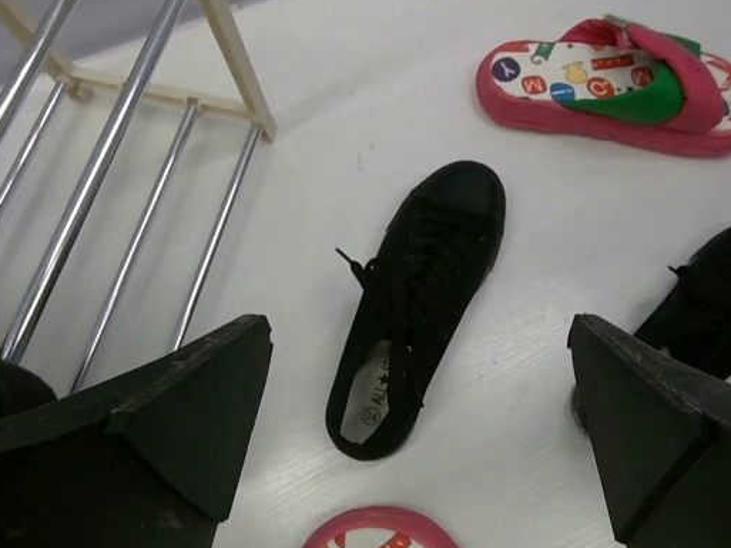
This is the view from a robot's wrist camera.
Once the picture is rotated 180 degrees, which would have the smaller top-origin y pixel value, the flip-flop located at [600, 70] or the black shoe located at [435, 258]?
(A) the black shoe
(B) the flip-flop
(A) the black shoe
If someone said the flip-flop is to the right of the black shoe in this photo, would they be right?
(A) yes
(B) no
(A) yes
If things can only be pushed leftward in the camera's view, which of the flip-flop or the black shoe should be pushed to widen the gap between them?
(A) the black shoe
(B) the flip-flop
(A) the black shoe
Trimming the image upward from its lower edge, which of the black shoe or the flip-flop is the last to be trimmed off?
(A) the flip-flop
(B) the black shoe
(A) the flip-flop
